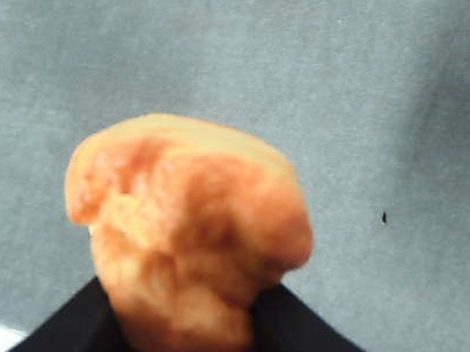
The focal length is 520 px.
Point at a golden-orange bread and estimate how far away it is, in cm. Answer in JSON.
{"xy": [188, 217], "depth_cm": 8.6}
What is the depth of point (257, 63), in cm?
33.3
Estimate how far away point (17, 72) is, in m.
0.42
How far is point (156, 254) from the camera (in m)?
0.09
